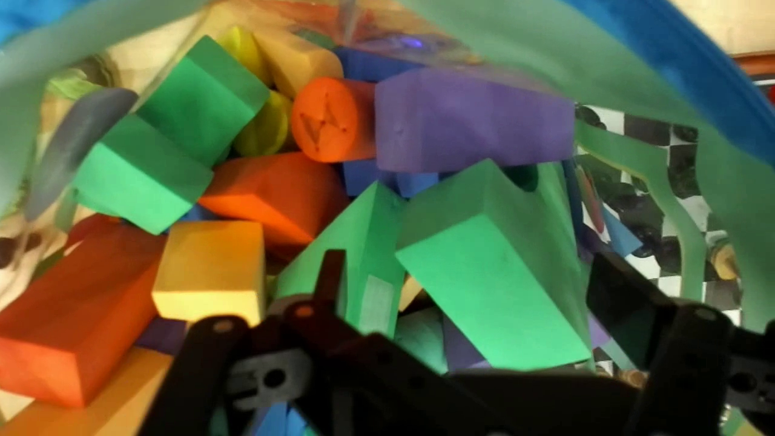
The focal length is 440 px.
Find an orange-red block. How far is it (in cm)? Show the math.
Location: (79, 302)
Edge pixels: (37, 278), (129, 347)
Size in the image = √((129 - 37)² + (347 - 278)²) = 115 px
Physical size ≈ 5.3 cm
Depth = focal length × physical size / size in the image = 440 × 5.3 / 115 = 20.3 cm
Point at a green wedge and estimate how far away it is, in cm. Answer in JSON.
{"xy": [362, 247], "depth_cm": 19.8}
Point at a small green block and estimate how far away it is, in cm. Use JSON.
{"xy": [142, 172], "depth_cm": 17.5}
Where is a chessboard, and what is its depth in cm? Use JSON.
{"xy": [646, 130], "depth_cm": 37.0}
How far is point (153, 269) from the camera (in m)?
0.23
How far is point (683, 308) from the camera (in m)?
0.12
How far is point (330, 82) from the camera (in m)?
0.20
